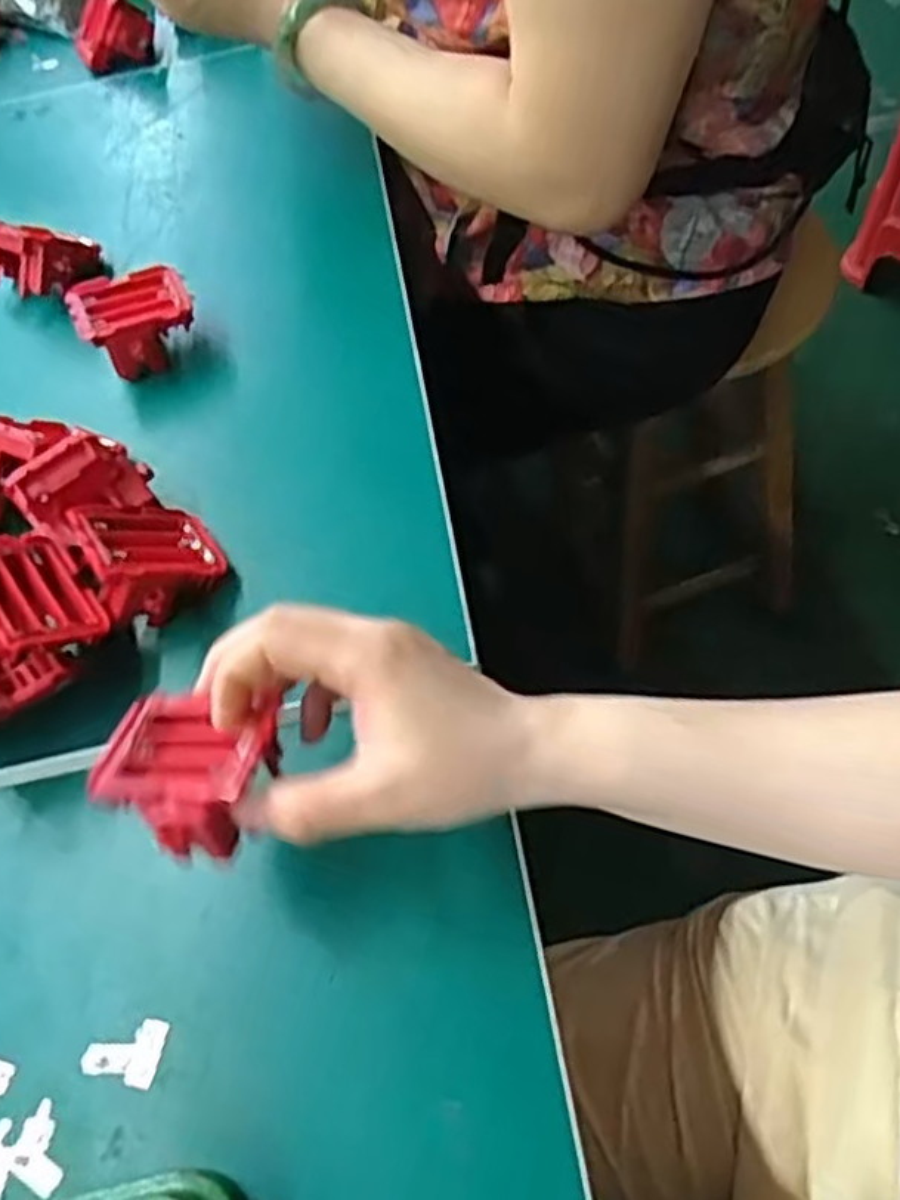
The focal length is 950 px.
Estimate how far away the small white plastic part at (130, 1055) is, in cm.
37.1
